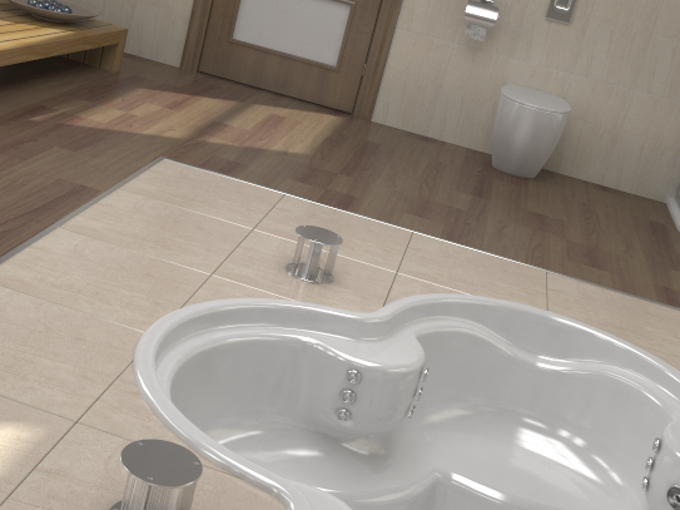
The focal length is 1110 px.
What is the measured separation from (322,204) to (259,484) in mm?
2019

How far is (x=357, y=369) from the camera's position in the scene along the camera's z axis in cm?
308

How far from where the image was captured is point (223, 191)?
4.03 metres

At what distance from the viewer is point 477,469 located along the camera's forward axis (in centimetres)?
342

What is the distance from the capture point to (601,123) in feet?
18.3

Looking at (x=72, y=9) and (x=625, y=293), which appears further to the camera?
(x=72, y=9)

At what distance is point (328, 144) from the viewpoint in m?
5.08

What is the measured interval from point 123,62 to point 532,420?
3.08m

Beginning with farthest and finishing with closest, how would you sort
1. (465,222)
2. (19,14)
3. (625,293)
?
(19,14) > (465,222) > (625,293)

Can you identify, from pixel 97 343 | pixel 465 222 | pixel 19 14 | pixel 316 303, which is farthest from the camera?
pixel 19 14

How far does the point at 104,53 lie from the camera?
5384 millimetres

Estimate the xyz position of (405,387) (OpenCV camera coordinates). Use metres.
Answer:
(0.18, 0.37, 3.15)

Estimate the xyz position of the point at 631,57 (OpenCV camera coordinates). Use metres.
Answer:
(1.42, -0.97, 5.47)

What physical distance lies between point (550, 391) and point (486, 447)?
0.90ft

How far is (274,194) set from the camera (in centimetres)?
415

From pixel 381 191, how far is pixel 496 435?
4.26 ft

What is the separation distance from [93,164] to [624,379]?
6.35 feet

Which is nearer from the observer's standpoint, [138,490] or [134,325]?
[138,490]

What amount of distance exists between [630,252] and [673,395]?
1316 millimetres

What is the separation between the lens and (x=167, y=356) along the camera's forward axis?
9.18 ft

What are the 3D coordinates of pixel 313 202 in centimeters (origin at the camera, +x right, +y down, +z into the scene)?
(-10, -20, 417)

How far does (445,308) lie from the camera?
11.5 feet

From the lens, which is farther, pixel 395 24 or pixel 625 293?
pixel 395 24
